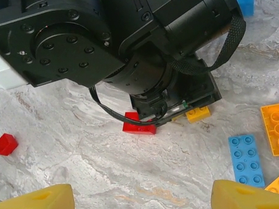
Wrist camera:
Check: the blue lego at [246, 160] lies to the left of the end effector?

no

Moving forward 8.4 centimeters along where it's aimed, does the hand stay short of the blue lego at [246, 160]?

yes

